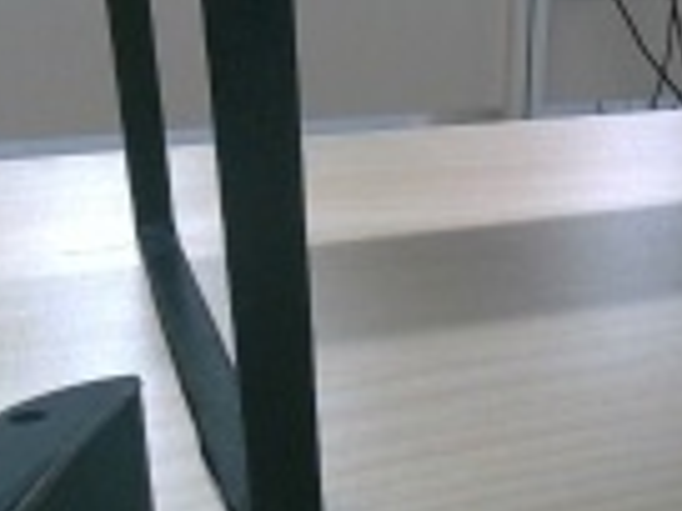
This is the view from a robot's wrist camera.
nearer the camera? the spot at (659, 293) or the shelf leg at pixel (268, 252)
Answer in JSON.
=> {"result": "shelf leg at pixel (268, 252)"}
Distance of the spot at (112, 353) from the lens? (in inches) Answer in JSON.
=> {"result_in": 12.5}
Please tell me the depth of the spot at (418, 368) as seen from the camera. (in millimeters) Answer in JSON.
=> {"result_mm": 294}
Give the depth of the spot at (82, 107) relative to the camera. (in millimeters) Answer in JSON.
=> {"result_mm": 1509}
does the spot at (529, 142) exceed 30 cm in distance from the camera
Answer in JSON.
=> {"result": true}
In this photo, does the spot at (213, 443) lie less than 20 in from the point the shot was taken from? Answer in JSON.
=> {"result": true}
